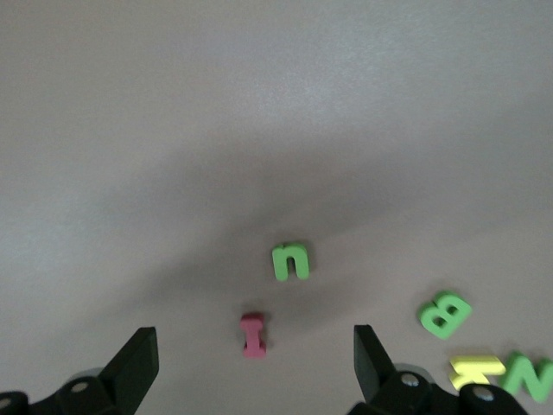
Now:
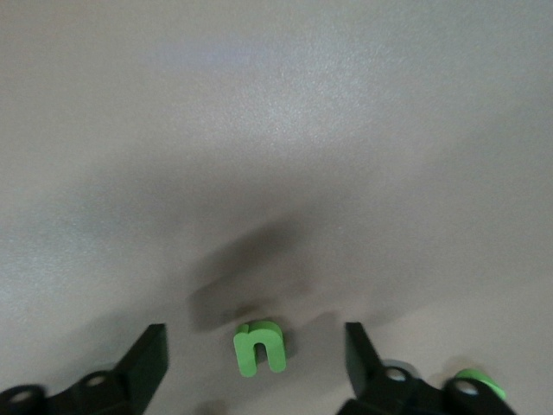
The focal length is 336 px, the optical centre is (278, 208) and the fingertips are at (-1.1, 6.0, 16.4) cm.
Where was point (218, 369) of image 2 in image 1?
[260, 275]
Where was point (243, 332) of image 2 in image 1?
[279, 248]
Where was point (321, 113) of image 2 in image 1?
[344, 91]
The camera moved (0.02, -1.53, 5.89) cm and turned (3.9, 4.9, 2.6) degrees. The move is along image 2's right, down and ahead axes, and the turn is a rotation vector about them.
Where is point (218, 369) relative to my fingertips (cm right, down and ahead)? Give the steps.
Same point in image 1: (260, 275)
Lens distortion: small
Corrected for the turn = (260, 275) rotated by (-3.9, -4.9, -2.6) degrees = (234, 301)
Disparity in y = 301 - 369 = -68 px
Pixels from centre = 301 - 208 = 93 px
Depth = (focal length * move down - pixels from centre * move ahead) / disparity = (336 * (-1.53) - 93 * 5.89) / (-68) = (-514.08 - 547.77) / (-68) = -1061.85 / (-68) = 15.6 cm
Right of the camera = (x - centre x) * depth / focal length = (218 - 278) * 15.6 / 336 = -2.8 cm
Down from the camera = (y - centre y) * depth / focal length = (369 - 208) * 15.6 / 336 = 7.5 cm
Offset = (right, down, depth) - fingertips = (-2.8, 7.5, 15.6) - (-1.1, 6.0, 16.4) = (-1.7, 1.5, -0.8) cm
Between the fingers? maybe
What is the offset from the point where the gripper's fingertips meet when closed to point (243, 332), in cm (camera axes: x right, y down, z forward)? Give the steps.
Same point in image 1: (279, 248)
Lens distortion: small
Corrected for the turn = (279, 248) rotated by (-3.9, -4.9, -2.6) degrees = (252, 272)
Disparity in y = 272 - 332 = -60 px
Pixels from centre = 272 - 208 = 64 px
Depth = (focal length * move down - pixels from centre * move ahead) / disparity = (336 * (-1.53) - 64 * 5.89) / (-60) = (-514.08 - 376.96) / (-60) = -891.04 / (-60) = 14.9 cm
Right of the camera = (x - centre x) * depth / focal length = (243 - 278) * 14.9 / 336 = -1.6 cm
Down from the camera = (y - centre y) * depth / focal length = (332 - 208) * 14.9 / 336 = 5.5 cm
Offset = (right, down, depth) - fingertips = (-1.6, 5.5, 14.9) - (-1.1, 6.0, 16.4) = (-0.5, -0.5, -1.5) cm
Between the fingers? yes
